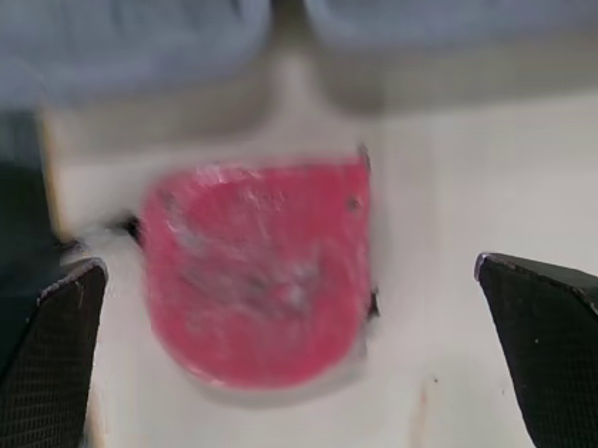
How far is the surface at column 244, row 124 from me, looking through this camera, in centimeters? 14.8 cm, roughly.
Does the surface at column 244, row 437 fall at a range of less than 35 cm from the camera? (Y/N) Y.
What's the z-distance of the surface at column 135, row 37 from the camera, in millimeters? Close to 137 mm.
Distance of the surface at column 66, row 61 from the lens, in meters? Estimated at 0.137 m.
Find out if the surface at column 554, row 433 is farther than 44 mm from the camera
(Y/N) Y.
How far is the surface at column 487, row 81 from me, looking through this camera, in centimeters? Roughly 15.1 cm from the viewpoint.
